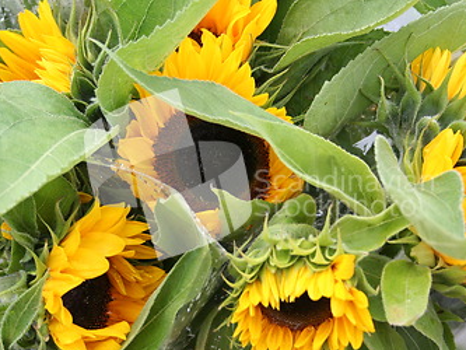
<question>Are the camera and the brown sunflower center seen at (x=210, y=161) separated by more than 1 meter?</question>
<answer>no</answer>
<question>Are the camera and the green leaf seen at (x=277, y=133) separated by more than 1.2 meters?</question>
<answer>no</answer>
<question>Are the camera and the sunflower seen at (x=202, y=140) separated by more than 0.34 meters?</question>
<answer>yes</answer>
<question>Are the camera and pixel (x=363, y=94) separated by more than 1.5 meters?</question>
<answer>no</answer>
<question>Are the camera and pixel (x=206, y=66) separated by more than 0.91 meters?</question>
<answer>no</answer>
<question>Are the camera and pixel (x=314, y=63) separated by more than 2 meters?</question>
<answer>no</answer>
